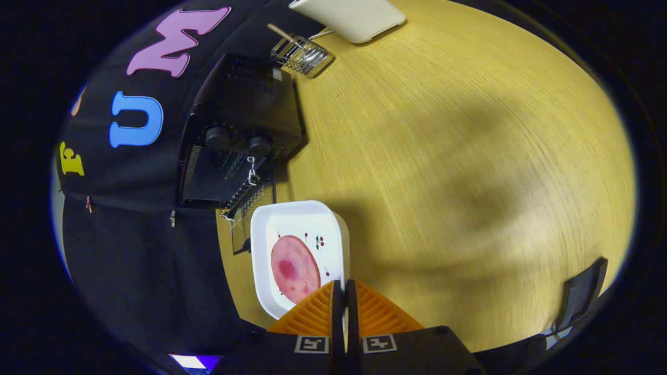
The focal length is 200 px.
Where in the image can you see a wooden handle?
(280, 32)

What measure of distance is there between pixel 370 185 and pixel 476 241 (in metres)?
0.137

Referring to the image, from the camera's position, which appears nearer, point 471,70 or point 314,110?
point 471,70

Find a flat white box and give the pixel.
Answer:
(349, 8)

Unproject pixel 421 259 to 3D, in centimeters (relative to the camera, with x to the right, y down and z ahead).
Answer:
(8.8, 8.4, 17.8)

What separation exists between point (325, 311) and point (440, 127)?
0.201 metres

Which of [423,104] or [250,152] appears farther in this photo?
[250,152]

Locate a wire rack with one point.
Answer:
[243,187]

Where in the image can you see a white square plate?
(329, 224)

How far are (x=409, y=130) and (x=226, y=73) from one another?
1.010 feet

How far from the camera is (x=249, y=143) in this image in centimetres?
26.5

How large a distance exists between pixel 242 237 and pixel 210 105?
0.383 m

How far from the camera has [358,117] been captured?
9.85 inches

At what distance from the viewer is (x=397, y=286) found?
194 millimetres

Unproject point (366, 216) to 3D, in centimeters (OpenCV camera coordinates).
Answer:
(4.0, 4.0, 23.5)

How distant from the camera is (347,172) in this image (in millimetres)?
259

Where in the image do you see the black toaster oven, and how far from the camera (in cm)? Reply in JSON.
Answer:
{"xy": [249, 105], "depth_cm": 25.6}

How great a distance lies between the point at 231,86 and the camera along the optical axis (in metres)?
0.247

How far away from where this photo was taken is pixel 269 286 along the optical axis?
221 mm

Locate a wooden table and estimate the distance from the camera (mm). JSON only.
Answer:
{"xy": [452, 156], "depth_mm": 161}

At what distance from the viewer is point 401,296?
0.616 feet

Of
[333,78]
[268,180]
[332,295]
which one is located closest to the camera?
[332,295]

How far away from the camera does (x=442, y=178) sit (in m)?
0.168
